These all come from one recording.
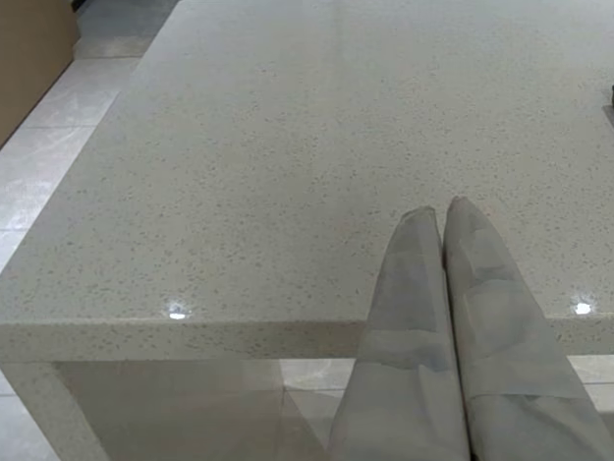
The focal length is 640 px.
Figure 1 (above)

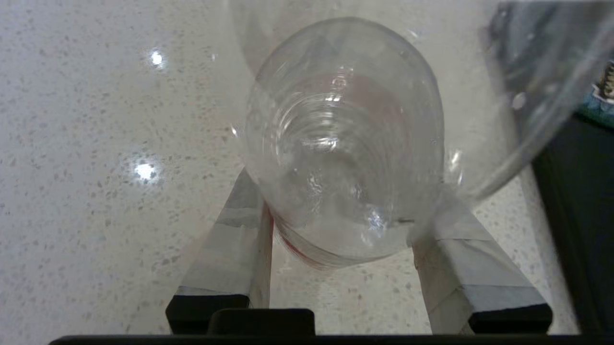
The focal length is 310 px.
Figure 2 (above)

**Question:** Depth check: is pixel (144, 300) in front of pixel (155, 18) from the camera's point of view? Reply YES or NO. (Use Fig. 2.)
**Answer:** YES

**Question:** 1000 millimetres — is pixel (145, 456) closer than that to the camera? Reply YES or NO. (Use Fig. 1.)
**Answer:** YES

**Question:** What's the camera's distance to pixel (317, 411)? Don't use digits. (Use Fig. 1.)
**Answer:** One thousand four hundred sixty millimetres

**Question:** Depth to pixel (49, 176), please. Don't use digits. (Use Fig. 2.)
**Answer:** Two hundred eleven millimetres

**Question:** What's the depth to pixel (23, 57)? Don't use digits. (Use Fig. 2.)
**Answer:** Two hundred forty millimetres

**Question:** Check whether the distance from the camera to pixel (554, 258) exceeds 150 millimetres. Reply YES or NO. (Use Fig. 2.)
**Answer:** YES

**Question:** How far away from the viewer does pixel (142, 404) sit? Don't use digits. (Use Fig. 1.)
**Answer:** Six hundred forty-eight millimetres

